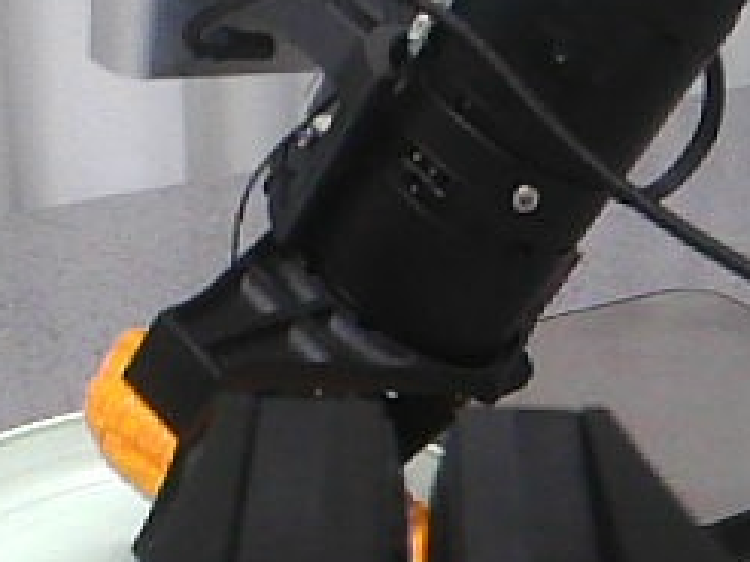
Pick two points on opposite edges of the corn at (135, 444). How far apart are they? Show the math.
Real size ≈ 4.1 cm
Edge pixels: (106, 350), (153, 501)
Size in the image = sqrt((153 - 106)^2 + (501 - 350)^2) = 158 px
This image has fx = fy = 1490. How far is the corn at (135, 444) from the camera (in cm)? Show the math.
Depth = focal length * real size / size in the image = 1490 * 4.1 / 158 = 38.7 cm
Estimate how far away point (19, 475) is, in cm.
47.7
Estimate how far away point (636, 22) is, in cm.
30.2
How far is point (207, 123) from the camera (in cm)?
82.8
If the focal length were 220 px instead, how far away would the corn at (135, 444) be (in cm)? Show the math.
Depth = focal length * real size / size in the image = 220 * 4.1 / 158 = 5.7 cm
